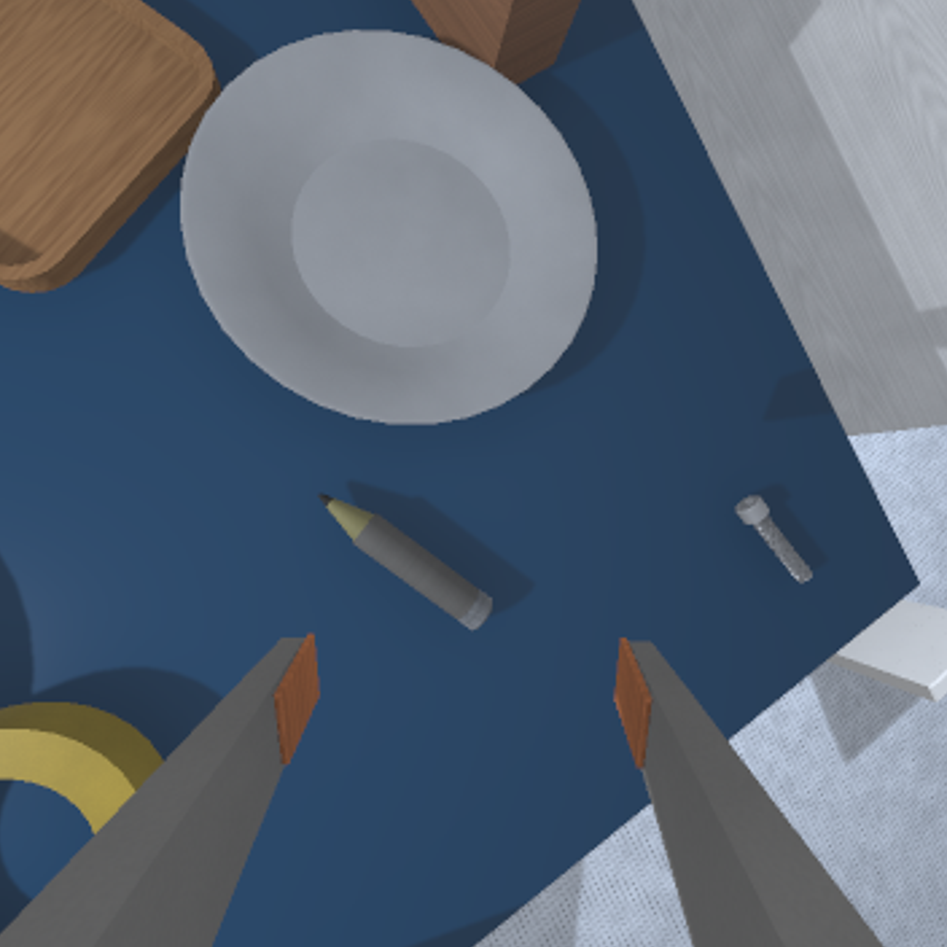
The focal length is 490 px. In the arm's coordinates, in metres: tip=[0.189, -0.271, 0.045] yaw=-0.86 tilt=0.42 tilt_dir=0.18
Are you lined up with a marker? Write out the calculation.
Marker: pixel (412, 563)
Spot straight below the gripper: (422, 578)
Error right in the picture ≈ -0.004 m
Error up in the picture ≈ 0.007 m
Picture right, in the arm's axes = (cos(yaw), sin(yaw)) = (cos(-0.86), sin(-0.86)) = (0.652, -0.758)
Picture up, in the arm's axes = (-sin(yaw), cos(yaw)) = (0.758, 0.652)
Move = error right × picture right + error up × picture up = -0.004 × (0.652, -0.758) + 0.007 × (0.758, 0.652) = (0.003, 0.008) m
New position = tip + move = (0.189, -0.271) + (0.003, 0.008) = (0.192, -0.263) m
Length of the move = √(0.003² + 0.008²) = 0.009 m
Lined up (within 0.02 m)? 0.009 < 0.02, so yes
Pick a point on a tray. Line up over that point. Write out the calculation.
Tray: pixel (6, 106)
Spot straight below the gripper: (422, 578)
Error right in the picture ≈ -0.191 m
Error up in the picture ≈ 0.209 m
Picture right, in the arm's axes = (cos(yaw), sin(yaw)) = (cos(-0.86), sin(-0.86)) = (0.652, -0.758)
Picture up, in the arm's axes = (-sin(yaw), cos(yaw)) = (0.758, 0.652)
Move = error right × picture right + error up × picture up = -0.191 × (0.652, -0.758) + 0.209 × (0.758, 0.652) = (0.034, 0.281) m
New position = tip + move = (0.189, -0.271) + (0.034, 0.281) = (0.223, 0.010) m
Length of the move = √(0.034² + 0.281²) = 0.283 m
Lined up to begin with (within 0.02 m)? 0.283 ≥ 0.02, so no
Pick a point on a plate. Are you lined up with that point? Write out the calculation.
Plate: pixel (388, 227)
Spot straight below the gripper: (422, 578)
Error right in the picture ≈ -0.022 m
Error up in the picture ≈ 0.177 m
Picture right, in the arm's axes = (cos(yaw), sin(yaw)) = (cos(-0.86), sin(-0.86)) = (0.652, -0.758)
Picture up, in the arm's axes = (-sin(yaw), cos(yaw)) = (0.758, 0.652)
Move = error right × picture right + error up × picture up = -0.022 × (0.652, -0.758) + 0.177 × (0.758, 0.652) = (0.120, 0.132) m
New position = tip + move = (0.189, -0.271) + (0.120, 0.132) = (0.309, -0.139) m
Length of the move = √(0.120² + 0.132²) = 0.178 m
Lined up (within 0.02 m)? 0.178 ≥ 0.02, so no
